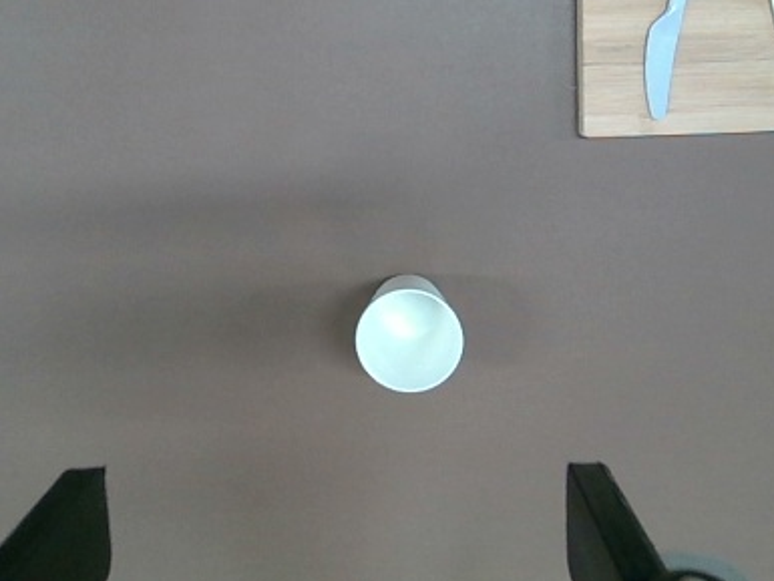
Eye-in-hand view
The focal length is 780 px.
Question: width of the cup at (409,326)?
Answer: 7.7 cm.

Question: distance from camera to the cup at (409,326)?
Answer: 57.7 cm.

